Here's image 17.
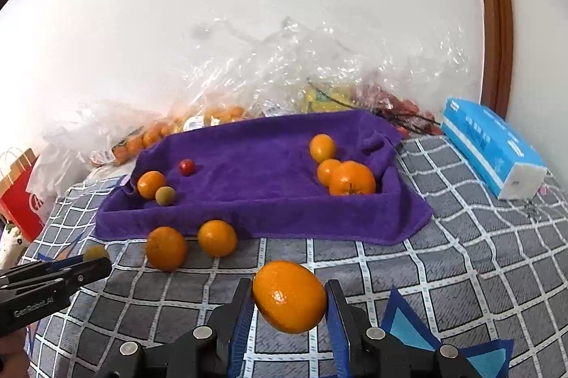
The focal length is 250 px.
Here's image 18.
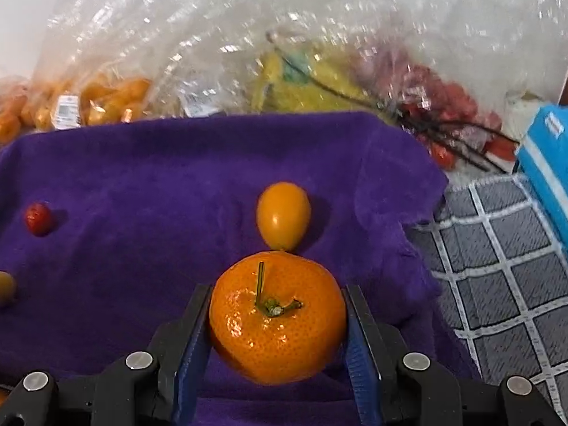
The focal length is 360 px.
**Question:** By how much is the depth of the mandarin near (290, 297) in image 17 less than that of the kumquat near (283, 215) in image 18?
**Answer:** 4 in

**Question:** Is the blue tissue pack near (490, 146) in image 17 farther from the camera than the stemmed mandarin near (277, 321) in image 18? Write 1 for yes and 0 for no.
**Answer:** 1

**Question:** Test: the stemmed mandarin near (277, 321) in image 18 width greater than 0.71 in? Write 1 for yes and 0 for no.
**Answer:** 1

